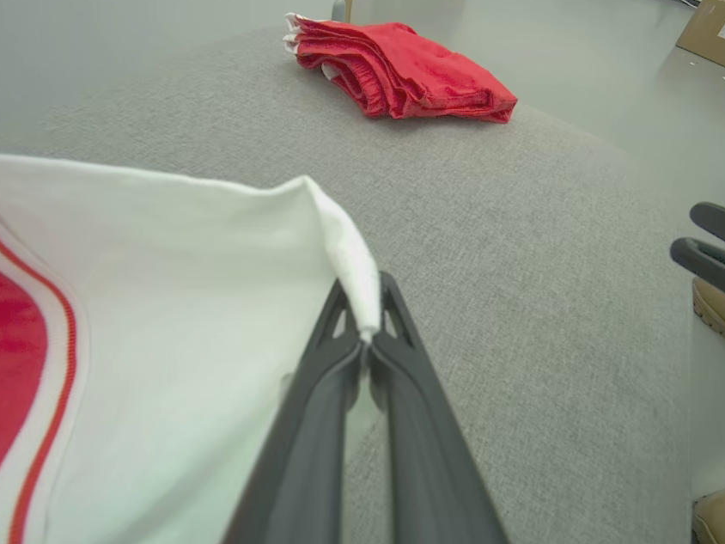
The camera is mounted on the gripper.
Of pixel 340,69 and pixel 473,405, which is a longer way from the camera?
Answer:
Pixel 340,69
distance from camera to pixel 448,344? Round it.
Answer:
22 cm
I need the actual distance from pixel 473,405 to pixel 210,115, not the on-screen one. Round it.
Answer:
27 cm
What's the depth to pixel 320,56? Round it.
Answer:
35 cm
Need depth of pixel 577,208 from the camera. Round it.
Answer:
34 cm
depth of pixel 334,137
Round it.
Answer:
32 cm
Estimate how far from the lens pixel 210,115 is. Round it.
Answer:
31 cm
